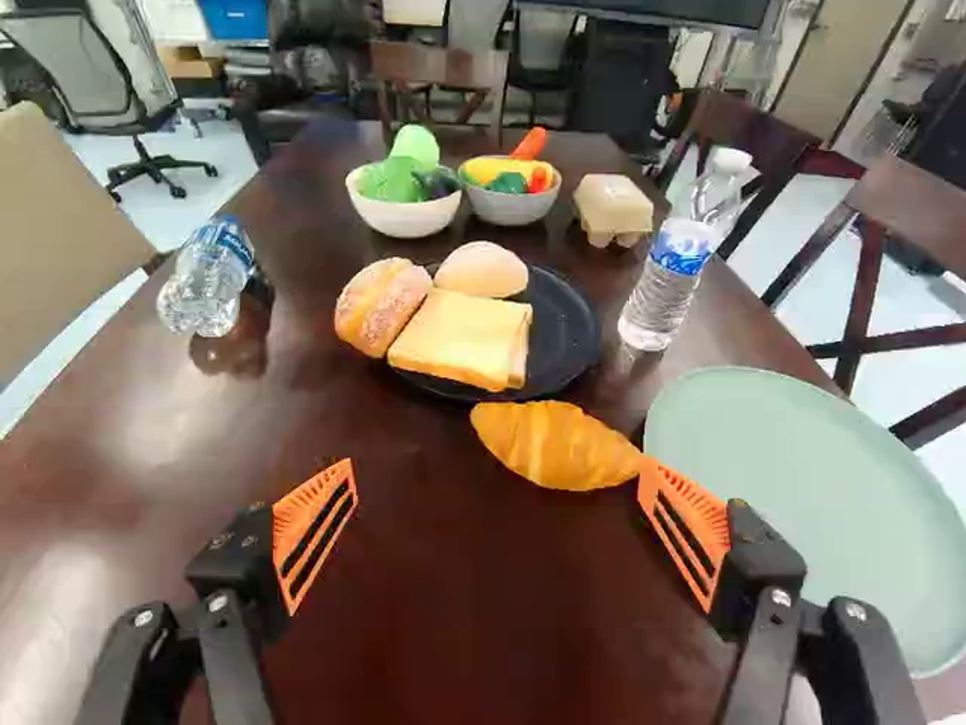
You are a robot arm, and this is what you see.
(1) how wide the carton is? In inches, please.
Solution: 4.2 in
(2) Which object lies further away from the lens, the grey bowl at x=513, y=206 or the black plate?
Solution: the grey bowl
